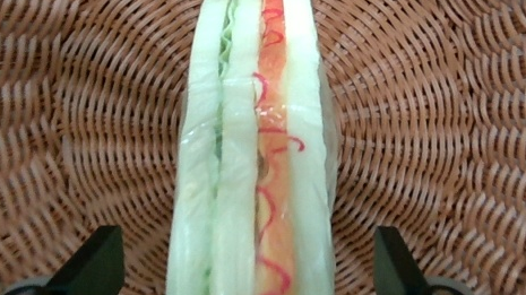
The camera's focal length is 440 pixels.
From the camera's view, is the claim 'the basket weave seen at [463, 77] is not right of the sandwich seen at [253, 191]' mistaken? -> yes
If the items were listed from top to bottom as they appear in the image, would the basket weave seen at [463, 77] come before the sandwich seen at [253, 191]? -> yes
Suppose the image were accidentally flipped horizontally. Would the sandwich seen at [253, 191] then show up to the left or right of the basket weave seen at [463, 77]? -> right
Suppose a laser rangefinder on the camera measures both. Which reflection returns sooner, the basket weave seen at [463, 77] or the sandwich seen at [253, 191]? -> the sandwich
Would an on-camera flash light the basket weave seen at [463, 77] less strongly than the sandwich seen at [253, 191]? -> yes
